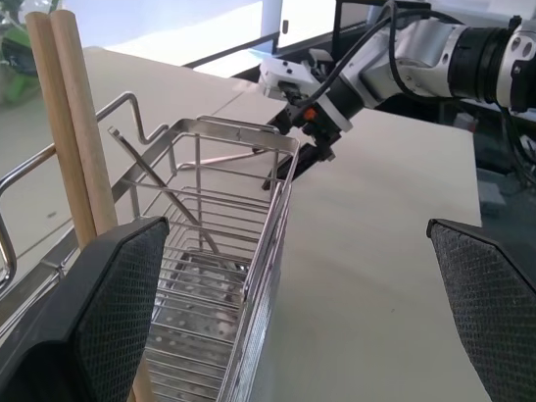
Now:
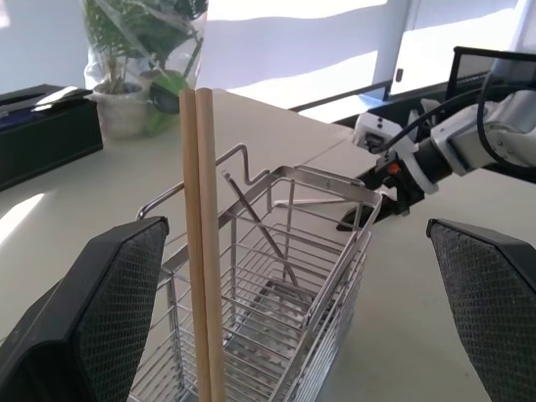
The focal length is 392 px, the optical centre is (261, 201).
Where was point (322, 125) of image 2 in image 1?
[219, 79]
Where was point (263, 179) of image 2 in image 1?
[161, 137]
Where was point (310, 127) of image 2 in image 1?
[205, 83]
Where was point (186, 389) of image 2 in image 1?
hidden
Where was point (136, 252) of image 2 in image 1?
on the gripper
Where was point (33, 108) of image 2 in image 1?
out of view
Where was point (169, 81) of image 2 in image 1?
[27, 37]
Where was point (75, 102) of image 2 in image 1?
out of view
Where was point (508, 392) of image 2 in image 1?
on the gripper
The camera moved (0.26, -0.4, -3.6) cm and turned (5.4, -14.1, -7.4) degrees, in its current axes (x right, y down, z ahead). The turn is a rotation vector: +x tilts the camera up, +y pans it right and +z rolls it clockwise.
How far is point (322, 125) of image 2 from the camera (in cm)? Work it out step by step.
In image 1: (219, 79)
Lens distortion: small
With the camera's turn undone = (219, 79) rotated by (-5.4, 14.1, 7.4) degrees = (329, 120)
Shift in x = 329 - 322 = 7 px, too small to triangulate
Estimated depth ~ 77.3 cm
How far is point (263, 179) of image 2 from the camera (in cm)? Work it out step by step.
In image 1: (161, 137)
Lens distortion: small
With the camera's turn undone = (161, 137) rotated by (-5.4, 14.1, 7.4) degrees = (266, 170)
Shift in y = 170 - 179 = -9 px, too small to triangulate
Estimated depth ~ 27.3 cm
